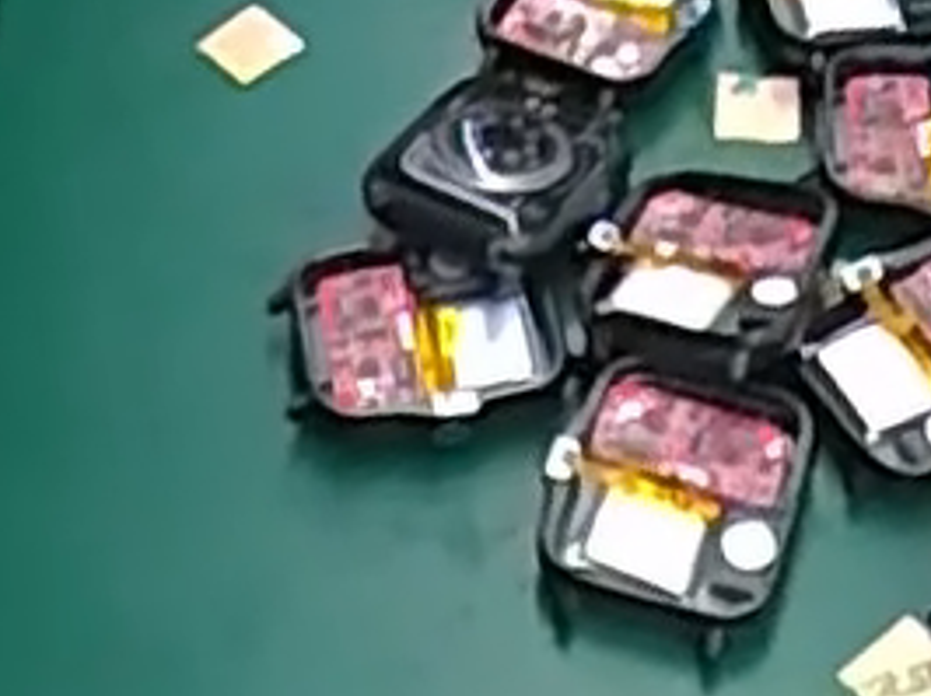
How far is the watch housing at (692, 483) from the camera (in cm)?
34.2
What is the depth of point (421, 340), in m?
0.359
